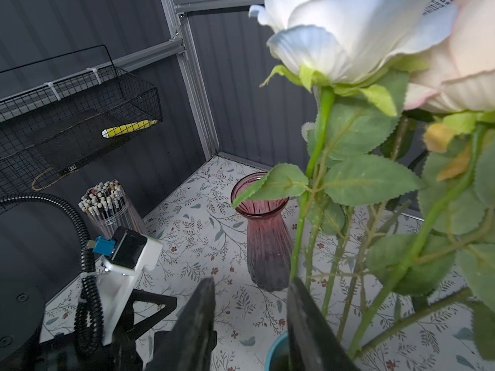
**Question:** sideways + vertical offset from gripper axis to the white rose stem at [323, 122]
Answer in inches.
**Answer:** Right 1.7in, up 1.5in

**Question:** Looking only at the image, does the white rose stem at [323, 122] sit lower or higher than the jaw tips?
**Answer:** Higher

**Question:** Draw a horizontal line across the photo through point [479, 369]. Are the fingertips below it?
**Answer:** No

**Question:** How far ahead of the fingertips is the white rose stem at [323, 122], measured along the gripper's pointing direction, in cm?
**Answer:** 8.2cm

